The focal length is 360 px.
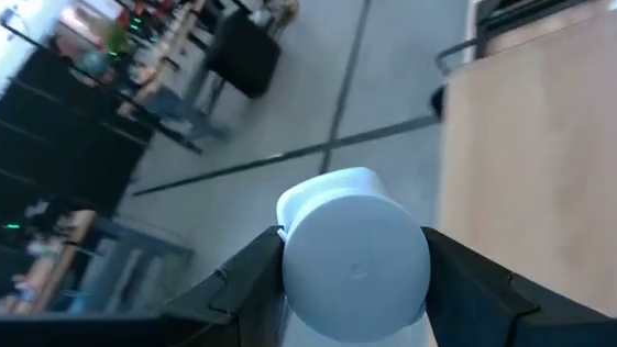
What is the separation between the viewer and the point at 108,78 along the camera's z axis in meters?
3.589

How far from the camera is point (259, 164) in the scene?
2837 mm

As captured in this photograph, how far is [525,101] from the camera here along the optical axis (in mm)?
383

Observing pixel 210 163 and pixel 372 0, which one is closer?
pixel 372 0

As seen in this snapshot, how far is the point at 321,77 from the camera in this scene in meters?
2.831

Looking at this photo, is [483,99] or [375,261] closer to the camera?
[375,261]

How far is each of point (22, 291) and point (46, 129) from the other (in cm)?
205.6

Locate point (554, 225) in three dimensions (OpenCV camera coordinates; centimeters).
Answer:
(22.0, 4.7, 30.4)

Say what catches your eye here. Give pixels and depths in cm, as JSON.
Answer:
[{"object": "white bottle", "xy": [353, 265], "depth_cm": 8.7}]

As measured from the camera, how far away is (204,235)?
9.477 ft

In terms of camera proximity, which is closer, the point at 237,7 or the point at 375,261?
the point at 375,261

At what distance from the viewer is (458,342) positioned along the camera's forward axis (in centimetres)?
7.6

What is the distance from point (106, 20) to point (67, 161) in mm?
1558

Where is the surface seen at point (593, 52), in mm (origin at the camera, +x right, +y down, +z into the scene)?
(295, -126, 355)

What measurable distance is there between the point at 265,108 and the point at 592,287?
311.9 centimetres

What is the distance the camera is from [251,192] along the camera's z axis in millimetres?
2698

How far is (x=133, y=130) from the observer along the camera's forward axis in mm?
4429

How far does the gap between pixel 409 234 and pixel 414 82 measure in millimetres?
2121
